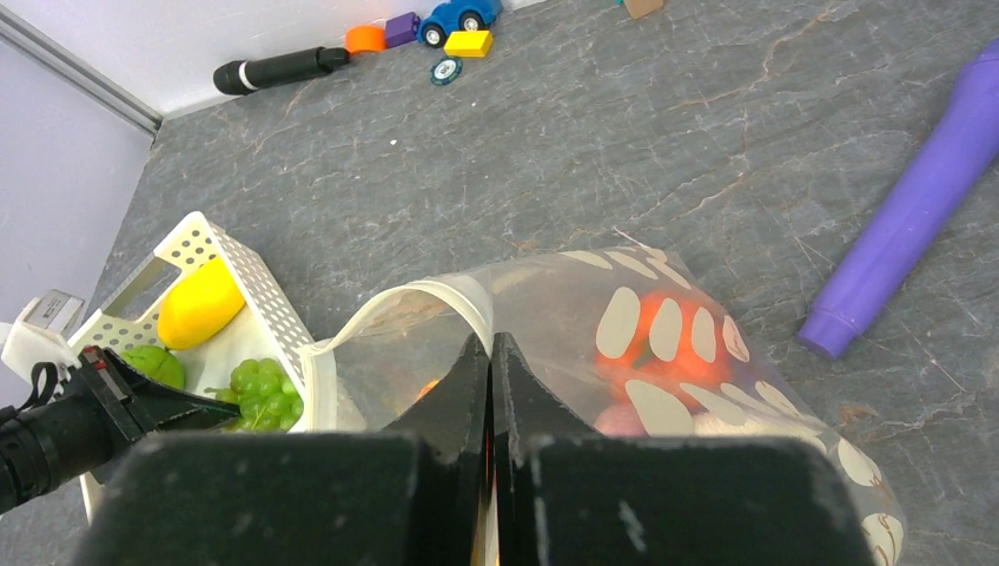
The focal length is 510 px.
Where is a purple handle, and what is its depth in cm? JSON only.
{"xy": [959, 150], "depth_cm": 29.9}
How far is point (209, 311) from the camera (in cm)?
50.3
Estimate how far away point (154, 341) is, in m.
0.553
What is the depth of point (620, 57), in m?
0.473
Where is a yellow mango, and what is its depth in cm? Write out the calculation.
Location: (203, 303)
Edges: (179, 283), (215, 333)
Size in pixels = √((215 - 179)² + (333 - 283)²) = 62 px
Physical size ≈ 6.1 cm
Depth = focal length · physical size / size in pixels = 510 · 6.1 / 62 = 50.2 cm
